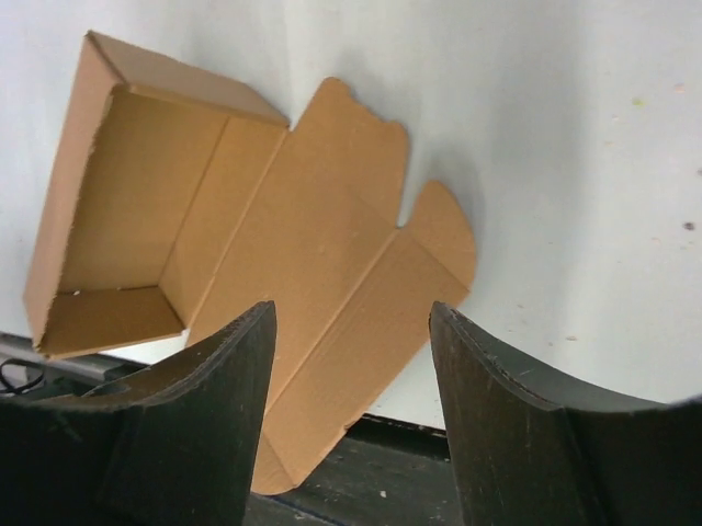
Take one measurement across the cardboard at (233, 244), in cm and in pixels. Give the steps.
Physical span ≈ 21.2 cm
Endpoints: (62, 133), (410, 359)
Span in the image = √((410 - 62)² + (359 - 133)²) = 415 px
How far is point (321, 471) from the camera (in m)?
0.28
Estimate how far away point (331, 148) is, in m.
0.24
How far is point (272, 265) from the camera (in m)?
0.27
